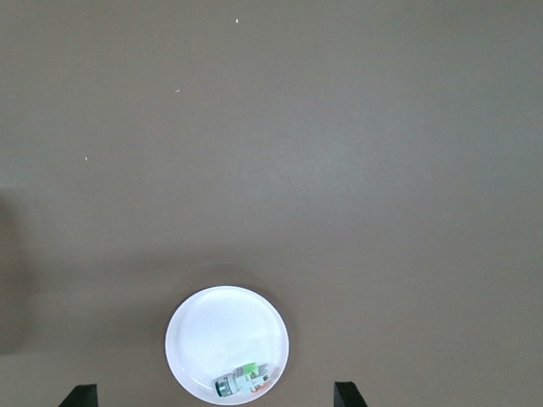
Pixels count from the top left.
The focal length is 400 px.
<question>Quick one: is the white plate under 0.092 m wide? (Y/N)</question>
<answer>N.</answer>
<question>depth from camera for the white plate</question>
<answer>0.60 m.</answer>
